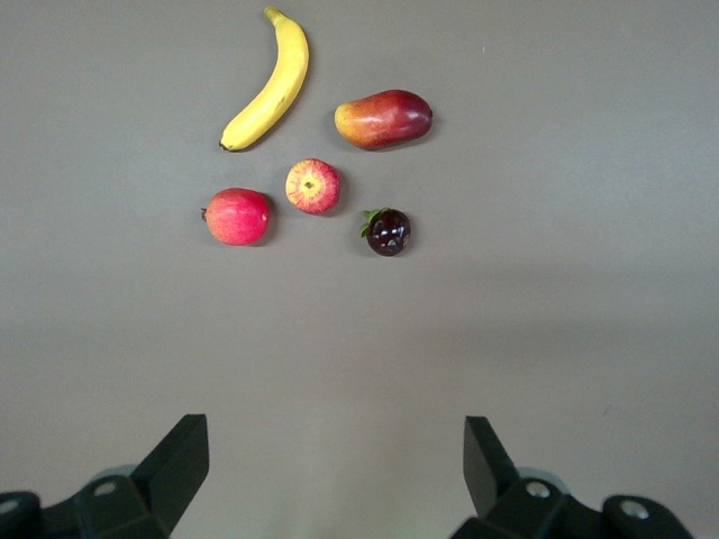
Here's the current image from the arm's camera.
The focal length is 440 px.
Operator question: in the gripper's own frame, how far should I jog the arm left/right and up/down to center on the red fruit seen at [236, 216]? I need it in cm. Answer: 14.9 centimeters to the left / 10.1 centimeters up
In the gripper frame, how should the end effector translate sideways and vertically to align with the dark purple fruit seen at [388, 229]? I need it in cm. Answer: 4.1 centimeters to the right / 8.4 centimeters up
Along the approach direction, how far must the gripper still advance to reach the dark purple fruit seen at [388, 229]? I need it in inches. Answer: 15.6 inches
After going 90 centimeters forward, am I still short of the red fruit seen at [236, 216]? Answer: nope
